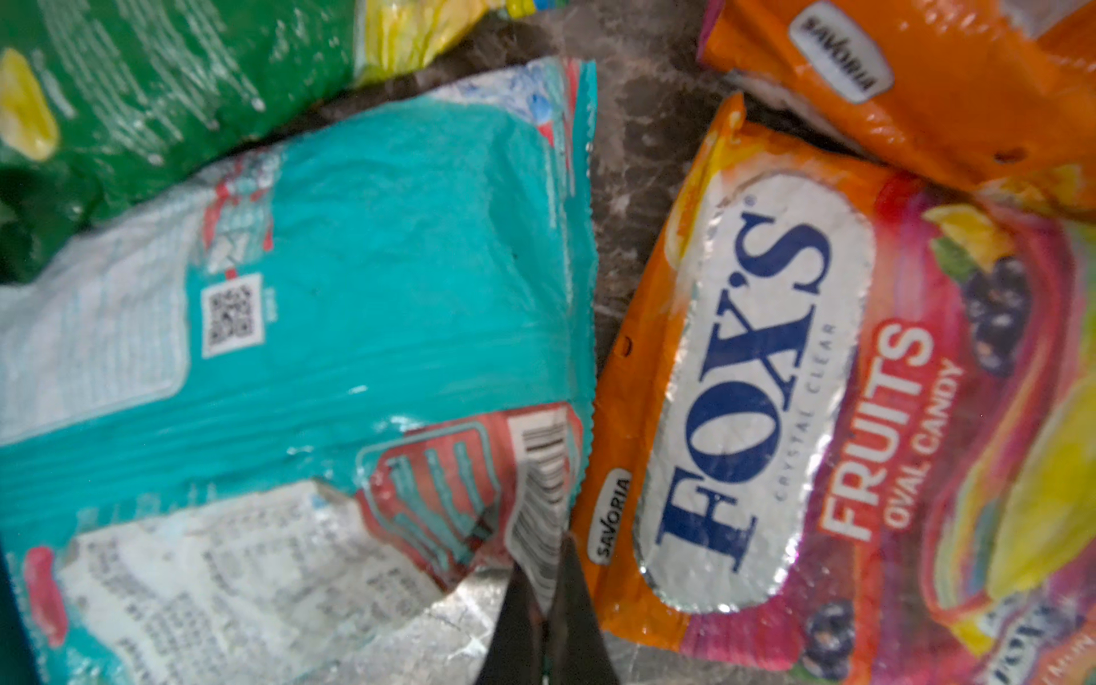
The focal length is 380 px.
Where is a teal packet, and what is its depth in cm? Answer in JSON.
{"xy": [298, 360], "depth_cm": 6.6}
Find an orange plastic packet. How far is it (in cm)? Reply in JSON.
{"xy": [957, 87], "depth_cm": 7.5}
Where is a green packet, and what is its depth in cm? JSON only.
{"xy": [138, 87], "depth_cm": 7.0}
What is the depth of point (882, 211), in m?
0.09
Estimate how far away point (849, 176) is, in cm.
8.8
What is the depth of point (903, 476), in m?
0.08
